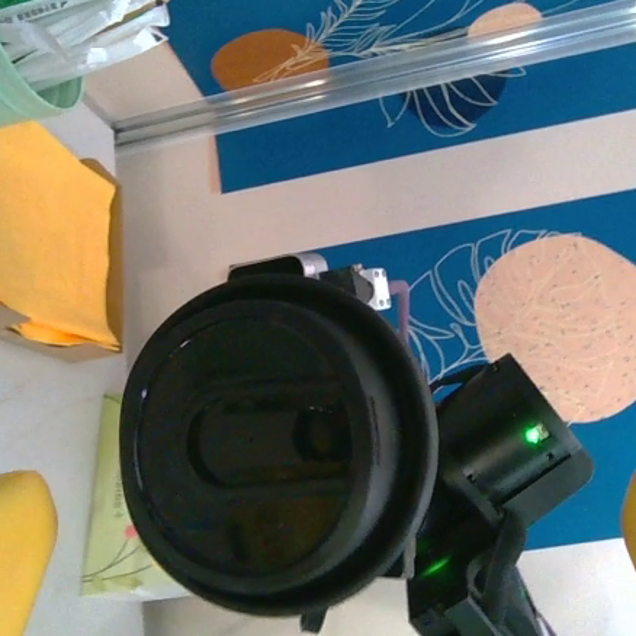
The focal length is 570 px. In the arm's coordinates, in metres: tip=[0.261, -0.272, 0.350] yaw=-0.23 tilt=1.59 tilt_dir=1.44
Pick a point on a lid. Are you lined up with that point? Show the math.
Lid: pixel (276, 462)
Where the gripper would land if lowered straight down: left of the picture
Offset right in the picture: about 0.017 m
Offset up in the picture: about 0.037 m
Picture right, in the arm's axes = (cos(yaw), sin(yaw)) = (cos(-0.23), sin(-0.23)) = (0.974, -0.228)
Picture up, in the arm's axes = (-sin(yaw), cos(yaw)) = (0.228, 0.974)
Move = offset right * picture right + offset up * picture up = 0.017 * (0.974, -0.228) + 0.037 * (0.228, 0.974) = (0.025, 0.032) m
Goal = tip + move = (0.261, -0.272) + (0.025, 0.032) = (0.286, -0.240) m
Distance to move = sqrt(0.025^2 + 0.032^2) = 0.041 m
Lined up (within 0.02 m)? 0.041 >= 0.02, so no
